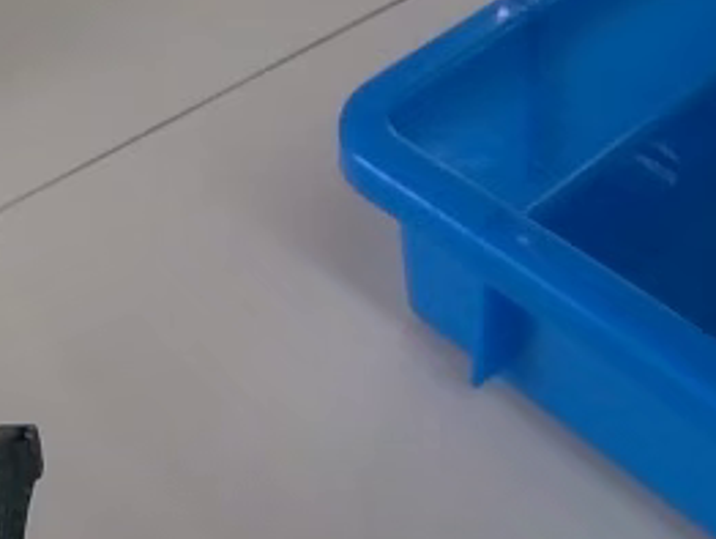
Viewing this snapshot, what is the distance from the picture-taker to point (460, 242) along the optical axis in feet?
0.68

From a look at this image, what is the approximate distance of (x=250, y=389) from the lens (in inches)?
9.34

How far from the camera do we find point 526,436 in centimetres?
23.2

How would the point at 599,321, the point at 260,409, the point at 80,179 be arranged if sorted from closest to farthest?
1. the point at 599,321
2. the point at 260,409
3. the point at 80,179

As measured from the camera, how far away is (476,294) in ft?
0.71

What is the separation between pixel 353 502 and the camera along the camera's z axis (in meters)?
0.22

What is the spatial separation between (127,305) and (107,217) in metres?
0.03

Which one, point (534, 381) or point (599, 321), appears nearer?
point (599, 321)

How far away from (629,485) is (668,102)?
0.388ft

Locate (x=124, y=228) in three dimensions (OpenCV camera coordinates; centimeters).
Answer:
(-6.1, -1.0, 27.8)

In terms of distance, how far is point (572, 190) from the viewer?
0.913 ft

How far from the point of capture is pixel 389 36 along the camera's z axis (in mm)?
332

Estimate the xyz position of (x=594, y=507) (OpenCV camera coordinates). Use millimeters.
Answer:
(49, 49, 220)

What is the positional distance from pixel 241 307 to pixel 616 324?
0.10m

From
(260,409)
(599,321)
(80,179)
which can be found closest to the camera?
(599,321)

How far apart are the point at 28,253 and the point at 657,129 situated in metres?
0.17

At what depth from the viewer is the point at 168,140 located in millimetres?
303

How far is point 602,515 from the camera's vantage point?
0.22m

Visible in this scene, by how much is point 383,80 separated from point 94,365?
0.09 metres

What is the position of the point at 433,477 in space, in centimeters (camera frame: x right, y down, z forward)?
(1.6, 4.4, 22.4)

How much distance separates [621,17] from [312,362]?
110mm

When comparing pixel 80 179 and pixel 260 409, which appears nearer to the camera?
pixel 260 409
